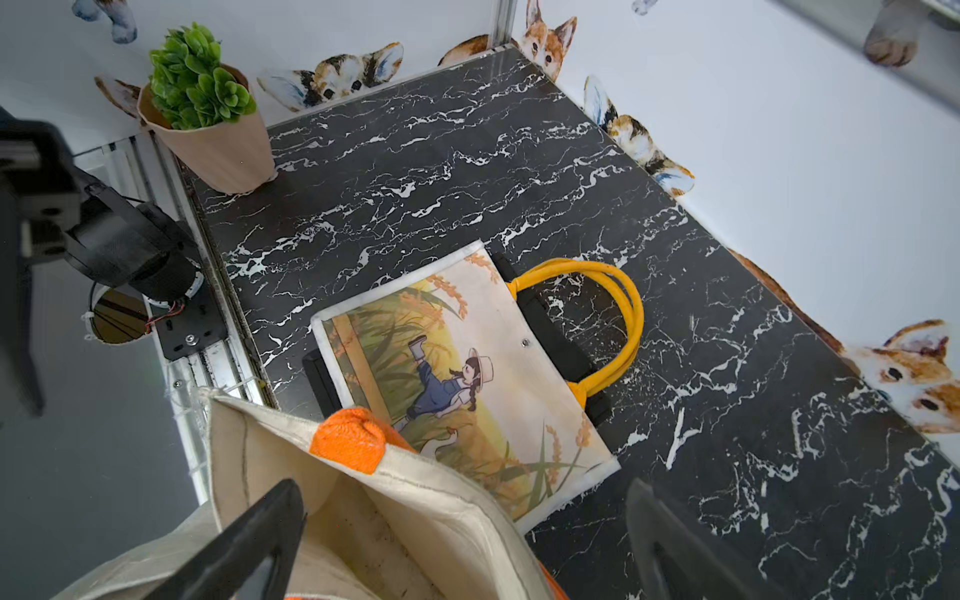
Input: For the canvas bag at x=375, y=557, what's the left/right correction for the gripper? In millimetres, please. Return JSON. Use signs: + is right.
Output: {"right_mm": -90}
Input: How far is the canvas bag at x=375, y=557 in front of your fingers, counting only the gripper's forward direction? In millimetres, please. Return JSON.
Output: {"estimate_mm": 128}
